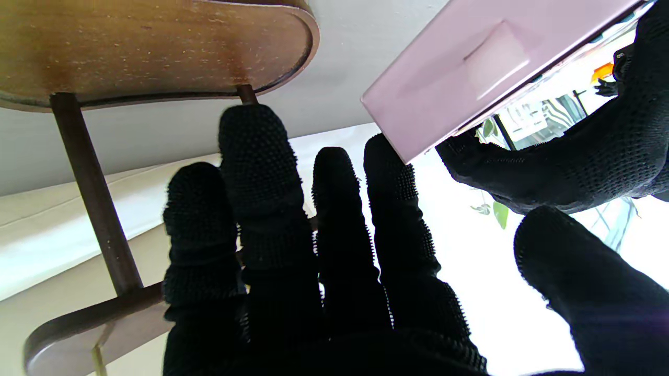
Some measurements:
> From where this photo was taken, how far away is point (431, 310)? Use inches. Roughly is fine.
4 in
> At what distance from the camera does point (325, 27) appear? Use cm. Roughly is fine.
25 cm
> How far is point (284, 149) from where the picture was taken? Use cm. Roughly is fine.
7 cm
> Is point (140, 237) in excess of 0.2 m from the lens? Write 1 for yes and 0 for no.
1
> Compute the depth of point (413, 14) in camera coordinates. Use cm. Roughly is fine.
29 cm
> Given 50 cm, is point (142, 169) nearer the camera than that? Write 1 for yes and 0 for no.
1
